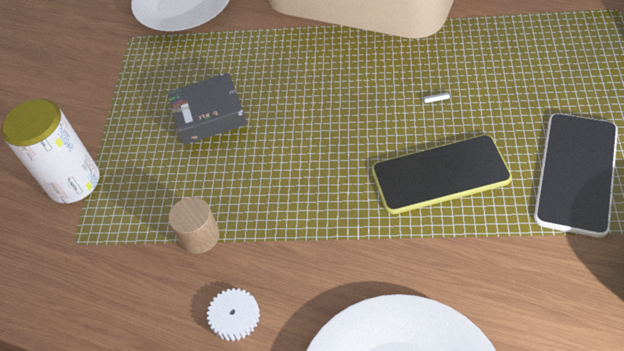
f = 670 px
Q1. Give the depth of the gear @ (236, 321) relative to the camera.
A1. roughly 68.2 cm

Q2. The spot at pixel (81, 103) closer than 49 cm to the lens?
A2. nope

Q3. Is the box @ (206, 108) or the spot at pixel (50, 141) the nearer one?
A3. the spot at pixel (50, 141)

